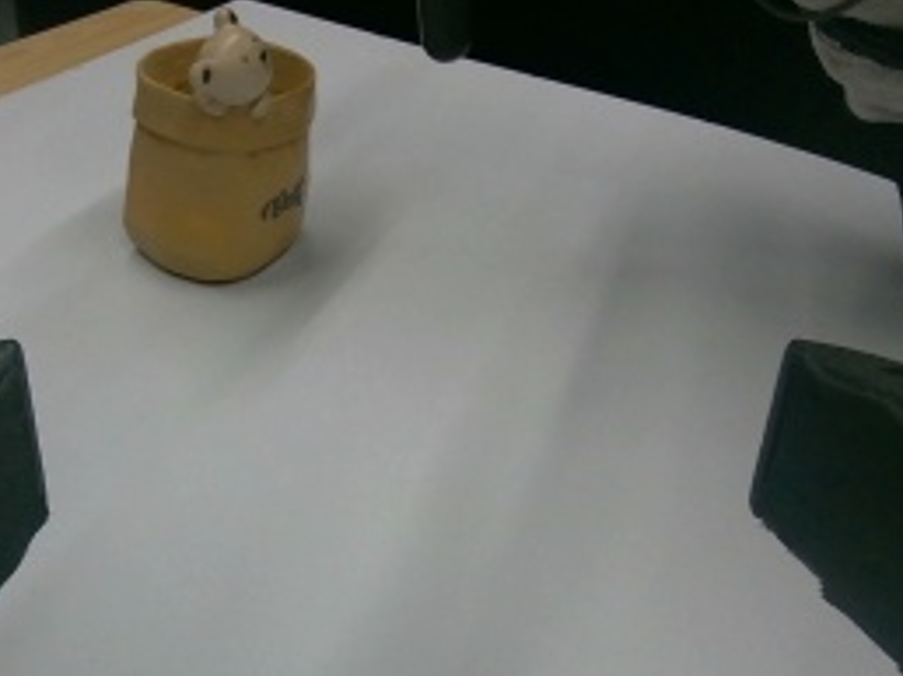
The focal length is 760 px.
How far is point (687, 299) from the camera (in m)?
0.366
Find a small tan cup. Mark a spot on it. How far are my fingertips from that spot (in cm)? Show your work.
Where the fingertips would meet: pixel (411, 413), depth ~ 11.2 cm
Small tan cup: pixel (215, 166), depth ~ 29.5 cm
Ahead = object depth - fingertip depth = 29.5 - 11.2 = 18.3 cm
Right of the fingertips ~ -6.0 cm
Down from the fingertips ~ -9.3 cm
Total distance = sqrt(ahead**2 + right**2 + down**2) = sqrt(18.3**2 + (-6.0)**2 + (-9.3)**2) = 21.4 cm
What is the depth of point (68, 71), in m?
0.478
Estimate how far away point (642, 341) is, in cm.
33.6
